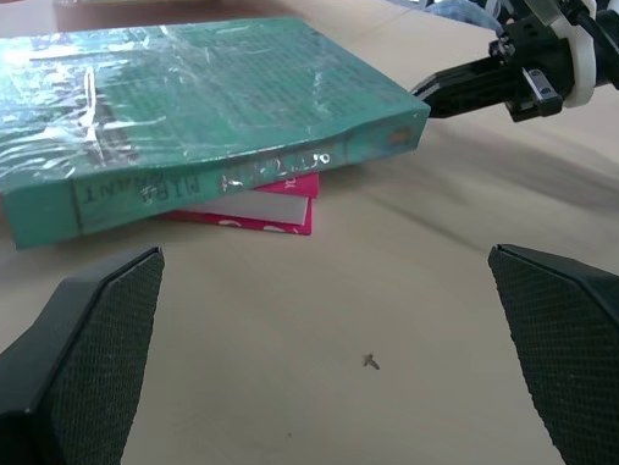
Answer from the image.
Along the viewing direction, how far away is the thinner pink book at (248, 208)? Measure in cm.
=> approximately 24.7 cm
Can you see whether point (204, 122) or point (593, 73) is farther from the camera?
=> point (593, 73)
In this picture, how far from the camera is point (316, 332)? Measure in cm.
=> approximately 19.9 cm
what is distance between the thinner pink book at (248, 208) and point (123, 385)
Measure in cm.
=> approximately 17.3 cm
